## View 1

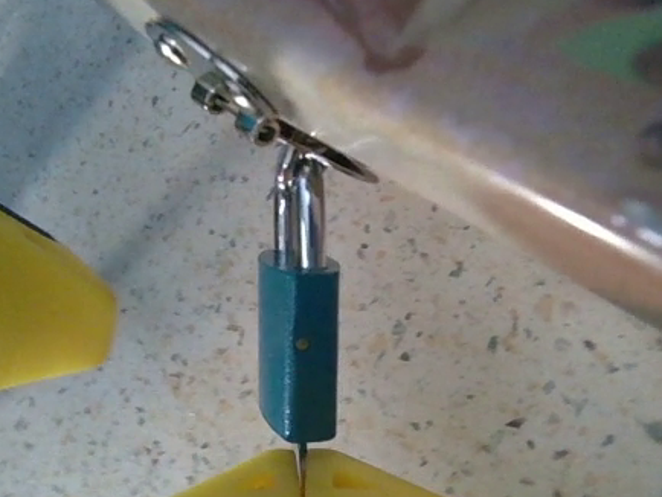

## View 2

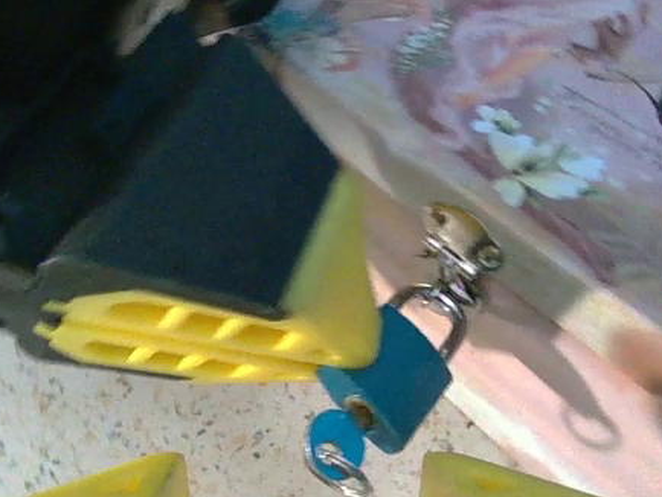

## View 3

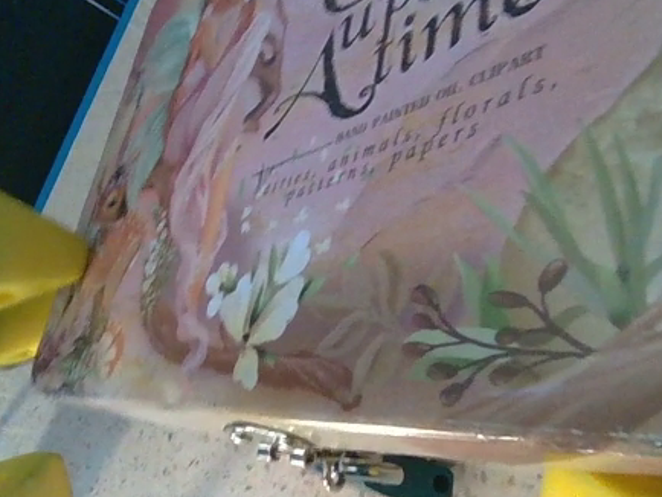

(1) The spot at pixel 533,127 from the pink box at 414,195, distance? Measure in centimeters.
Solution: 2.2
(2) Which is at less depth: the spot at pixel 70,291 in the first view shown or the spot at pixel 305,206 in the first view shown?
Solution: spot at pixel 305,206 in the first view shown
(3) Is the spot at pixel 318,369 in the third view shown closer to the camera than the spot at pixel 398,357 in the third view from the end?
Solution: Yes
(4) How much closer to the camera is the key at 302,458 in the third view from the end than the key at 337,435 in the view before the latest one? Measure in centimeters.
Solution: 3.4
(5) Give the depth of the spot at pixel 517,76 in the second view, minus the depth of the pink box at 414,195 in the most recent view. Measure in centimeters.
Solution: 7.1
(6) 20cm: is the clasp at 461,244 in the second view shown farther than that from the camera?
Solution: No
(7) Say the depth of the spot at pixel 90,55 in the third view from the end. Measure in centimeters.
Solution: 24.3
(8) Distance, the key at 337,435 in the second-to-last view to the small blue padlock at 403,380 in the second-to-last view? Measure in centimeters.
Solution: 1.9
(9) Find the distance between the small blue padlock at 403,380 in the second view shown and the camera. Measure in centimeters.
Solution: 12.8
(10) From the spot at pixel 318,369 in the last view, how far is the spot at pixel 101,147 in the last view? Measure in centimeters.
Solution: 47.2
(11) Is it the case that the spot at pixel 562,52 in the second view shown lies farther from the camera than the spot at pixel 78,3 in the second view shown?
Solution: Yes
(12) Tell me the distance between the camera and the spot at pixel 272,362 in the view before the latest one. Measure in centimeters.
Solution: 12.4
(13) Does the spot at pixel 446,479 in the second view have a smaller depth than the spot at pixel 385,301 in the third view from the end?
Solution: Yes
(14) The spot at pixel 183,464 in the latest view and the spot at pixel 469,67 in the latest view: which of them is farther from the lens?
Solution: spot at pixel 183,464 in the latest view
